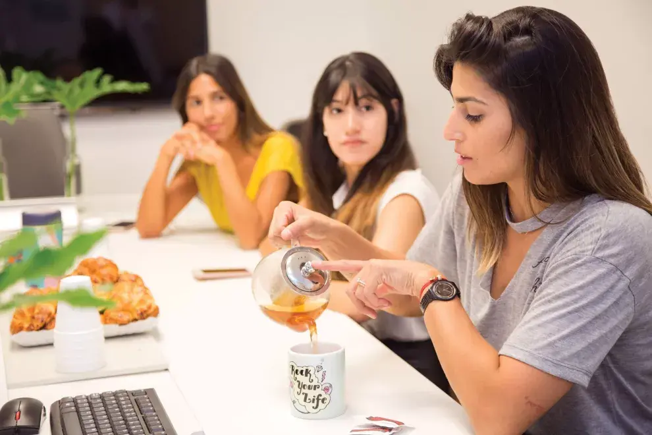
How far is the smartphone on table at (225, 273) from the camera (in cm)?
195.2
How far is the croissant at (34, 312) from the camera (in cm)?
133.7
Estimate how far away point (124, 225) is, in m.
2.69
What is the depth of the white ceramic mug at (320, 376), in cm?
105.2
